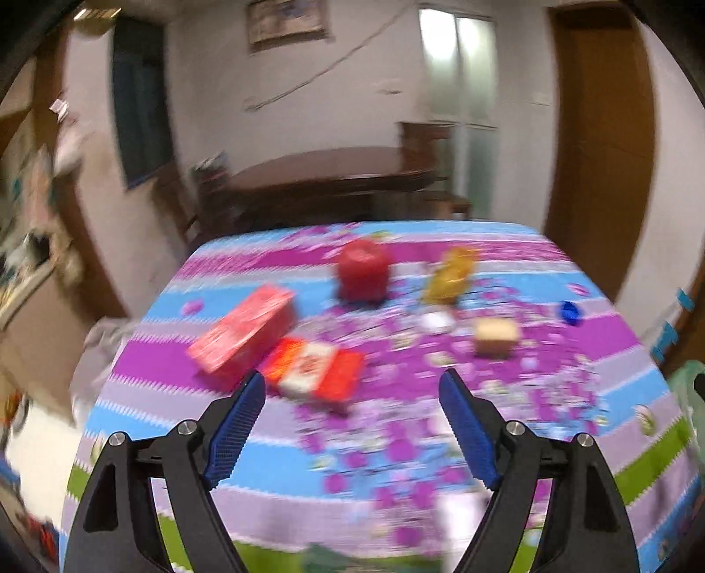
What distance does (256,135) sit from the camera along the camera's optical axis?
65.92 inches

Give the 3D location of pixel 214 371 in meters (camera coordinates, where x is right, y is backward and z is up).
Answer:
(-0.124, -0.217, -0.066)

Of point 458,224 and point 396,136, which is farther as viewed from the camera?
point 396,136

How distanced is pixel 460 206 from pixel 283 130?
4.505 ft

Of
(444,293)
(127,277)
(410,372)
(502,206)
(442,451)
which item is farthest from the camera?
(502,206)

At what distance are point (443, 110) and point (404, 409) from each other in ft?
7.34

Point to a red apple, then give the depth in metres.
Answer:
(362, 269), 0.307 metres

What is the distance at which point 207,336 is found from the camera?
0.25m

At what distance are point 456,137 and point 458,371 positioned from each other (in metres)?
2.21

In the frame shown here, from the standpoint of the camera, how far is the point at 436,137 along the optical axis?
159.1cm

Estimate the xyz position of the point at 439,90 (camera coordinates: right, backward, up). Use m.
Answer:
(0.677, -1.548, 1.610)

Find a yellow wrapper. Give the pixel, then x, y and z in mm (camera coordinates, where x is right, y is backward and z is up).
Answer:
(451, 275), at (123, -319, 28)

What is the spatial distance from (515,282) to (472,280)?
7.1 centimetres

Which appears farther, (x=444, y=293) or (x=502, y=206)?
(x=502, y=206)

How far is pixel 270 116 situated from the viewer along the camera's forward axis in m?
1.60

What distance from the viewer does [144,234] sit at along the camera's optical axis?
3.795ft

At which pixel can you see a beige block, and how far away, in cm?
(495, 334), 24.2 cm

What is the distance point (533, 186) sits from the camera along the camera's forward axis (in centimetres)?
163.2

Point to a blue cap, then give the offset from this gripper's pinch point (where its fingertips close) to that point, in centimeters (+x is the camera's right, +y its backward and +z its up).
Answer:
(569, 313), offset (29.4, -14.6, 1.5)

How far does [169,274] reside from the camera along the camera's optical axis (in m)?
1.41

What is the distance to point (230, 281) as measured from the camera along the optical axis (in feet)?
1.31
